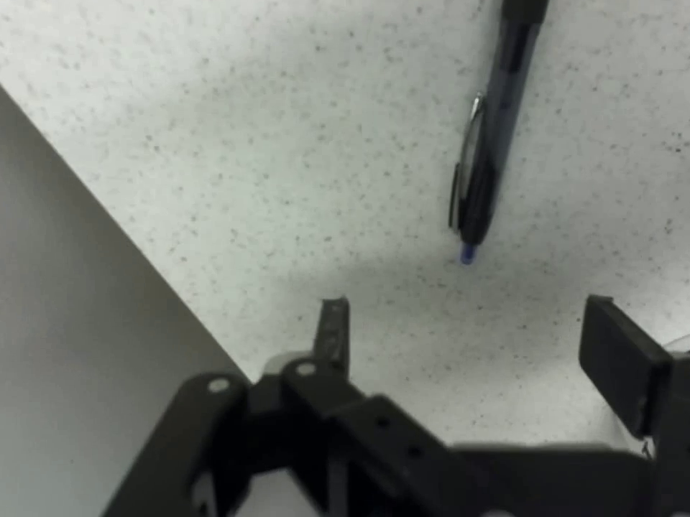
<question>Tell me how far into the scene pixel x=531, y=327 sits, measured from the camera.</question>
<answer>Seen from the camera, pixel x=531, y=327 lies at a depth of 212 mm.</answer>
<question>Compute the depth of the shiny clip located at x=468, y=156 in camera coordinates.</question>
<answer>Along the camera's viewing axis, the shiny clip located at x=468, y=156 is 170 mm out.</answer>
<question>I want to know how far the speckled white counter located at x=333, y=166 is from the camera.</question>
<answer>Looking through the camera, the speckled white counter located at x=333, y=166 is about 175 mm away.</answer>
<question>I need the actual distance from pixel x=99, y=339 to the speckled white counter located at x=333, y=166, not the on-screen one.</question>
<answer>The real-world distance between pixel x=99, y=339 and the speckled white counter located at x=333, y=166 is approximately 144 mm.</answer>
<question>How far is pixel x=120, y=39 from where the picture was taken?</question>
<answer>Measured from the camera, pixel x=120, y=39 is 156 mm away.</answer>
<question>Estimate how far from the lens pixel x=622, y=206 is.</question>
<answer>Pixel x=622, y=206 is at a depth of 178 mm.</answer>
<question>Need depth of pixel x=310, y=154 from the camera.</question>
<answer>Along the camera's viewing axis, pixel x=310, y=154 is 173 mm out.</answer>
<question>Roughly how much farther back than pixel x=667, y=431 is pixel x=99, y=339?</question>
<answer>Pixel x=99, y=339 is farther from the camera than pixel x=667, y=431 by 155 mm.</answer>
